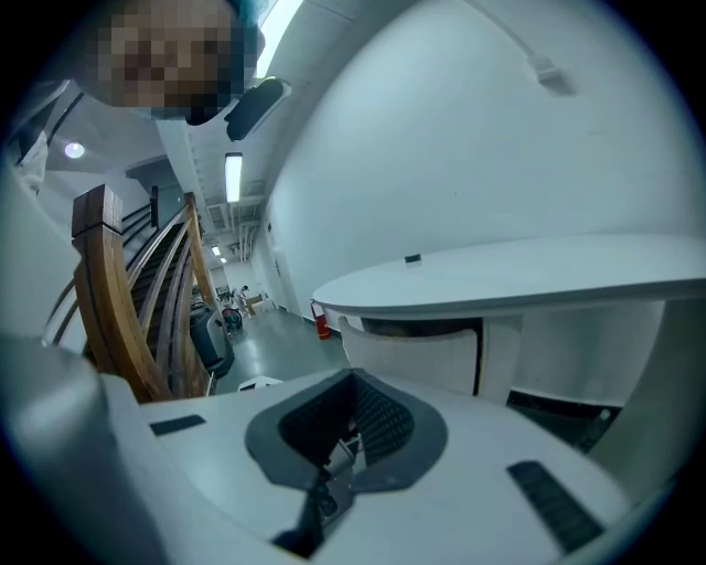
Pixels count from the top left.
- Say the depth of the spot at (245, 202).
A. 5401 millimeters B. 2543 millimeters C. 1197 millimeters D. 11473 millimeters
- B
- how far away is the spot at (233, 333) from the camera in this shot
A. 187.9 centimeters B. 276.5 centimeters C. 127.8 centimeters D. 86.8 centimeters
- B
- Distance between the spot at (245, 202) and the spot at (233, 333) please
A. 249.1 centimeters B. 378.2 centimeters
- A
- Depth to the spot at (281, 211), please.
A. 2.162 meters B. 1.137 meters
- A
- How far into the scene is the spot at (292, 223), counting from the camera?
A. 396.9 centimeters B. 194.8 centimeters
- B
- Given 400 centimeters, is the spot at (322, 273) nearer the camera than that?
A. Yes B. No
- A
